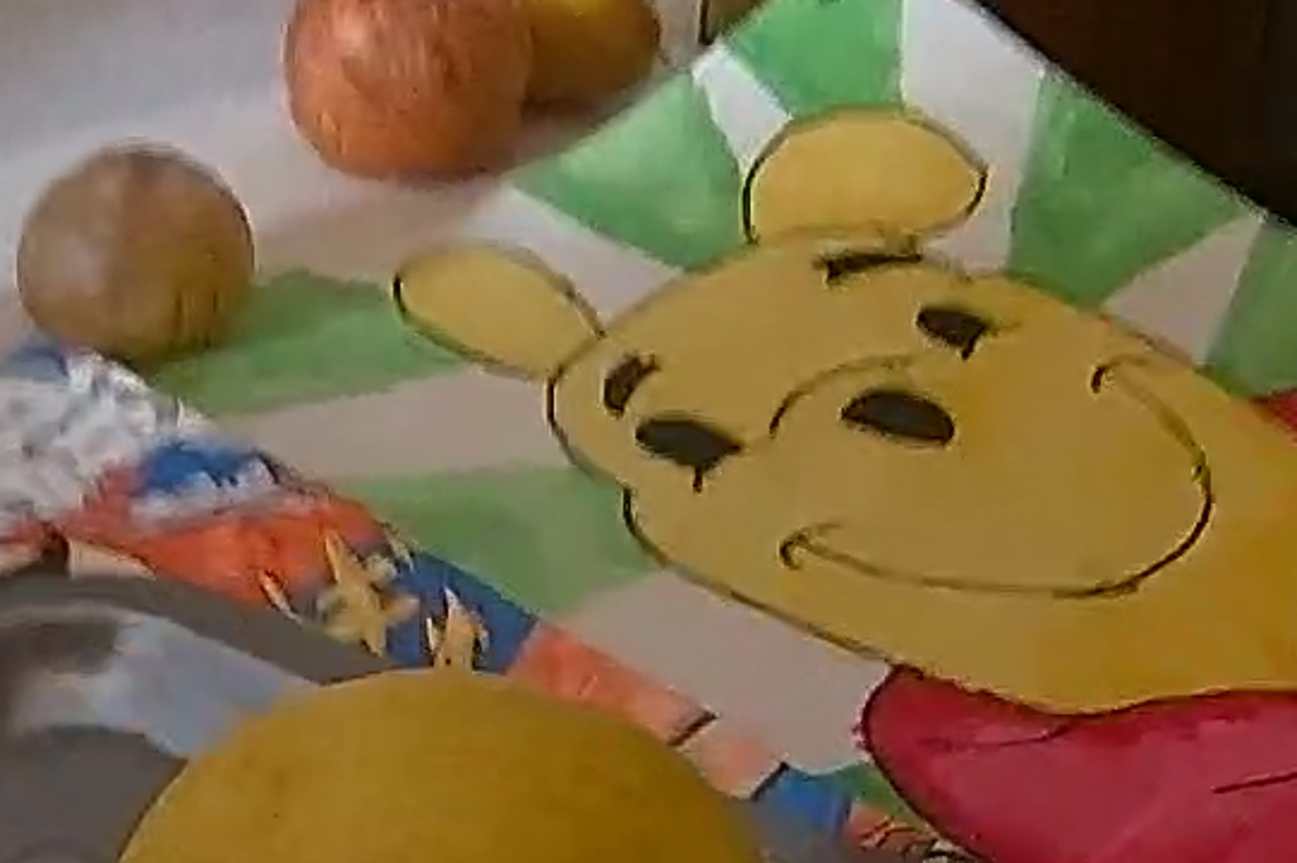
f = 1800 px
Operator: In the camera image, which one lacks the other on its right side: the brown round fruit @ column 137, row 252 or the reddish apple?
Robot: the reddish apple
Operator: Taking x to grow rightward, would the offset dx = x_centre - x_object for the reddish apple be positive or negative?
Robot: positive
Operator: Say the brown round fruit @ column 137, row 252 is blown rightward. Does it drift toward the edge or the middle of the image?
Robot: the middle
